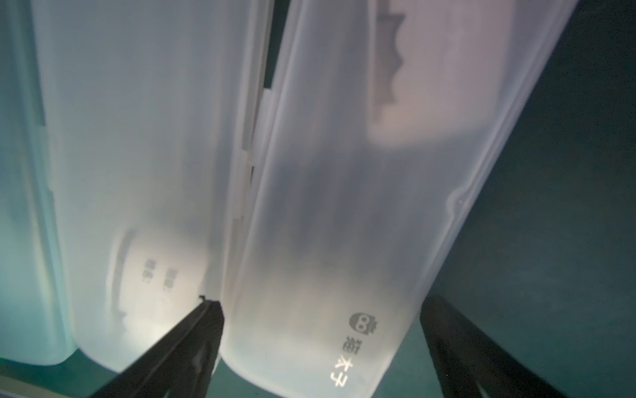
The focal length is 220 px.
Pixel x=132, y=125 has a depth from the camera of 3.6 inches.
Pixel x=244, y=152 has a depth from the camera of 3.5 inches.
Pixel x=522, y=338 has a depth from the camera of 4.1 inches.
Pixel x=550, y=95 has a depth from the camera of 3.1 inches.
